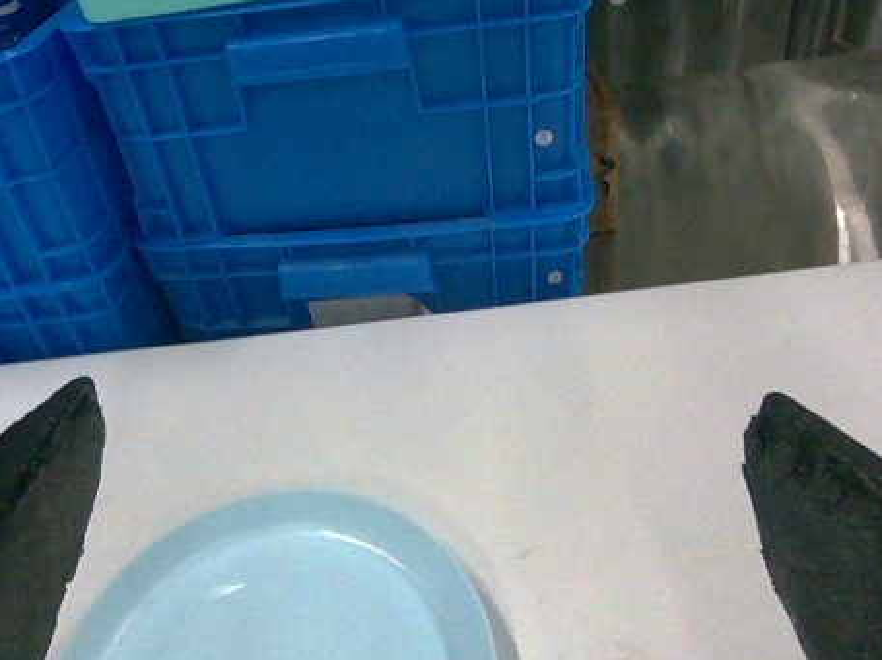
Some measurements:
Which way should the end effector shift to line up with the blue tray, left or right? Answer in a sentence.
Horizontally, the blue tray is offset from the gripper to the left.
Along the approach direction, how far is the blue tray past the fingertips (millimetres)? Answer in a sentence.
Depth-wise, along the approach, the blue tray lies in front of the fingers by 148 mm.
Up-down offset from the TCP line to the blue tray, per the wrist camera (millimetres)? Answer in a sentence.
Aligning the fingers with the blue tray, as seen in the wrist camera, takes a vertical move of 251 mm down.
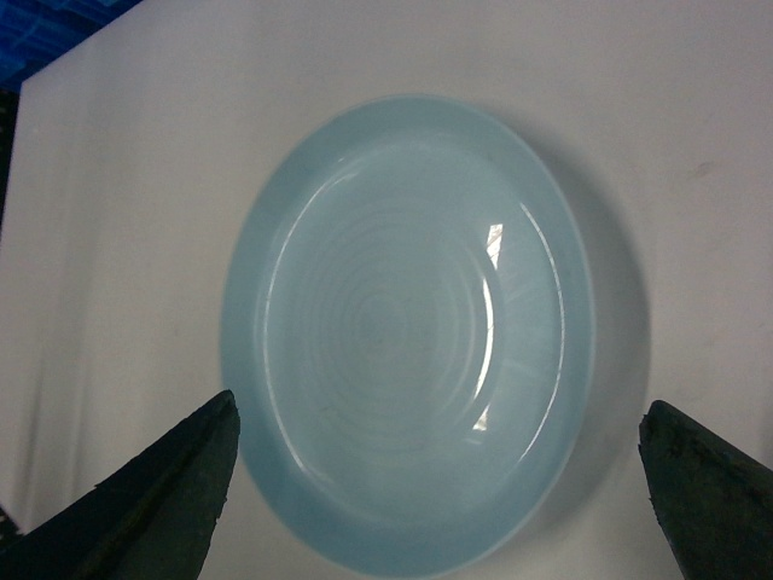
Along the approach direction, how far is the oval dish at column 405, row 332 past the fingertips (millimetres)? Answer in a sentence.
Depth-wise, along the approach, the oval dish at column 405, row 332 lies in front of the fingers by 90 mm.
